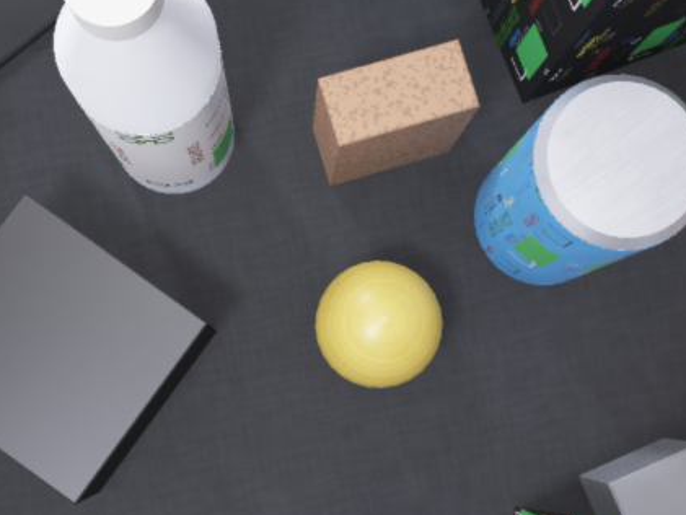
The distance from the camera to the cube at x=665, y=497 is 42.6cm.
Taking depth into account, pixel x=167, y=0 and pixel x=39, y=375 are 16.8cm apart.
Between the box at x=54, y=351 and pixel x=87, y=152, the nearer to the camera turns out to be the box at x=54, y=351.
